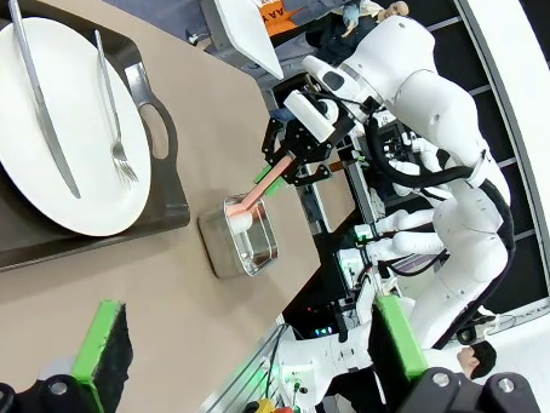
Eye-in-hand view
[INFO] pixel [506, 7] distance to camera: 3.84 metres
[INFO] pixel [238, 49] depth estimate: 1.31 metres
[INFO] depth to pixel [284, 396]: 1.07 metres
